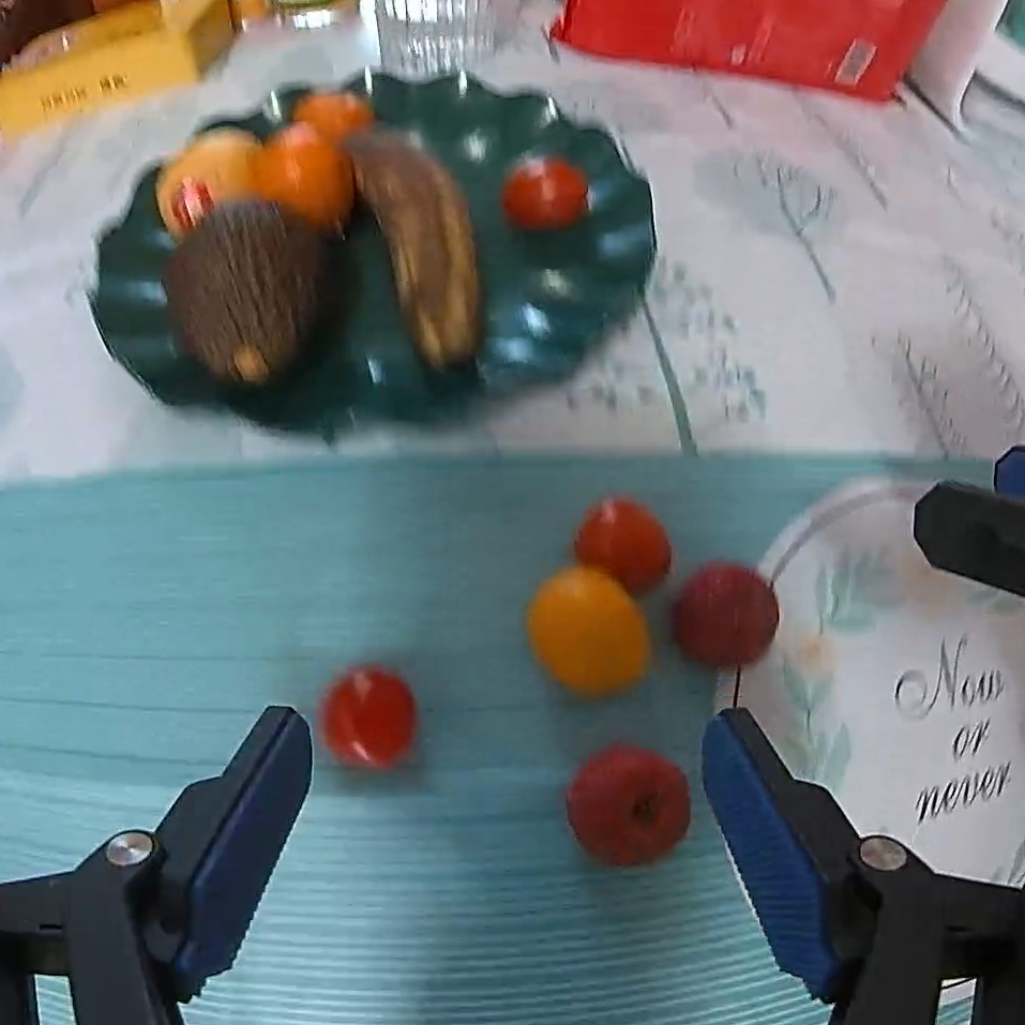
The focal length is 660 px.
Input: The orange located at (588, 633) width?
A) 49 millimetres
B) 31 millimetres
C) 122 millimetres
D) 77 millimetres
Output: B
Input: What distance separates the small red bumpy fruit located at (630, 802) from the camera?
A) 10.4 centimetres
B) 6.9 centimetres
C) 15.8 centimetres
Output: C
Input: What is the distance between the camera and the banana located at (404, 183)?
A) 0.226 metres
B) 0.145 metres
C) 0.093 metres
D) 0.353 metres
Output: A
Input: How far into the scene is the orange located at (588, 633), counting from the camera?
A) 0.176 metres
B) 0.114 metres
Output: A
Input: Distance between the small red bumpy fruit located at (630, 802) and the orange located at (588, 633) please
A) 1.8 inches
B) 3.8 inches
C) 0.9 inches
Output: A
